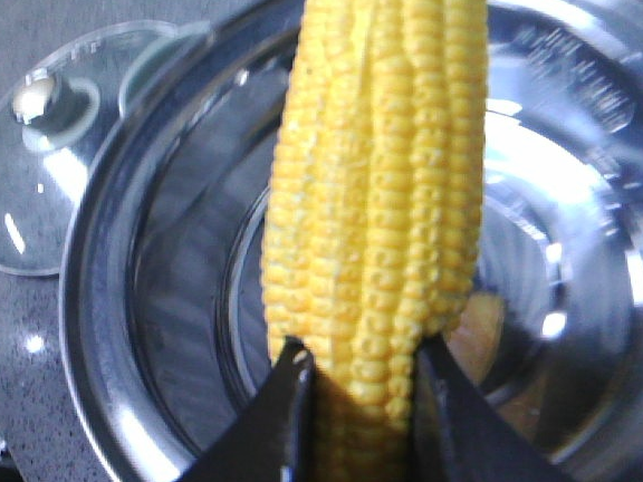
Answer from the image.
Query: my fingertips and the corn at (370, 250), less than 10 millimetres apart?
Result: no
